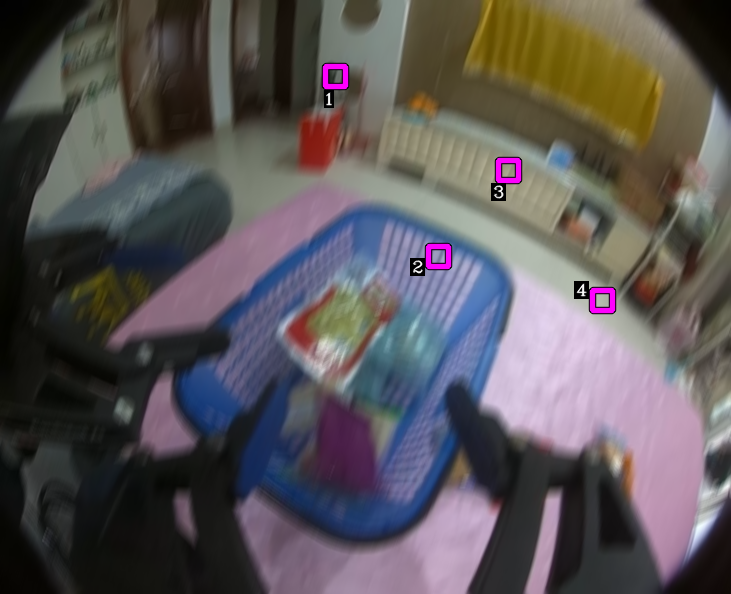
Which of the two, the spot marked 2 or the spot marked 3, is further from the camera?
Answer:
The spot marked 3
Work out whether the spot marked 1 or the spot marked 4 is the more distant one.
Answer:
The spot marked 1
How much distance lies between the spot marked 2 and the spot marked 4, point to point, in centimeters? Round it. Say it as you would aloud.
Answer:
One hundred forty-four centimetres
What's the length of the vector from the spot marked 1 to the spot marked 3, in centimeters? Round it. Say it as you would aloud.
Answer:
One hundred thirty-three centimetres
